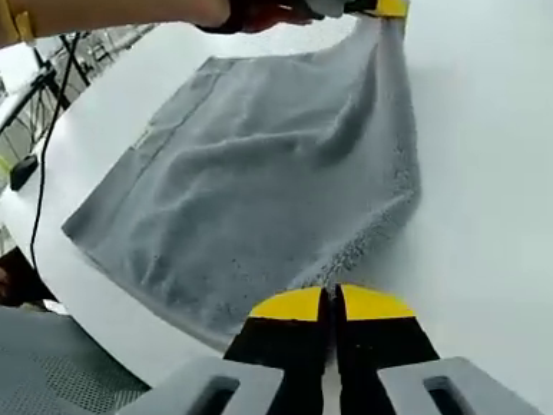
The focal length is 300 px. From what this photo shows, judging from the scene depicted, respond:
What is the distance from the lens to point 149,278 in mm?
237

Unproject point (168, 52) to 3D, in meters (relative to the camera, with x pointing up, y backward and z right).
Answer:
(0.335, -0.587, -0.258)

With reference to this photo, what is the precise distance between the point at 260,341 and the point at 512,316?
0.16 meters

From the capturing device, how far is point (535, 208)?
6.37 inches

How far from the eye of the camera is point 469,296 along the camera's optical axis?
15.5 centimetres

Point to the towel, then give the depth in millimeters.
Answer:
[267,176], 262 millimeters

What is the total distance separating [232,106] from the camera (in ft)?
1.13

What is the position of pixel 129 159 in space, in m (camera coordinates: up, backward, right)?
(0.054, -0.361, -0.195)

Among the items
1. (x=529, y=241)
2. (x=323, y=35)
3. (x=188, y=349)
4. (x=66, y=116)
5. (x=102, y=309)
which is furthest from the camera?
(x=66, y=116)

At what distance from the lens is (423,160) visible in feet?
0.72

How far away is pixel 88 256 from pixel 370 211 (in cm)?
29.5

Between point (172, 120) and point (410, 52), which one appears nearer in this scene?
point (410, 52)

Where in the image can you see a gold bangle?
[5,0]

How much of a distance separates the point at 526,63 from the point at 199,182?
0.39m

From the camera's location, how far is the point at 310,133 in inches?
10.45

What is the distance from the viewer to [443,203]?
0.641 feet

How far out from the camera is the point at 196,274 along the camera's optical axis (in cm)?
23.0

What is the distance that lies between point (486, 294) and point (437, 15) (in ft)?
1.38

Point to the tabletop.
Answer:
[539,176]

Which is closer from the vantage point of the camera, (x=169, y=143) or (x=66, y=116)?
(x=169, y=143)
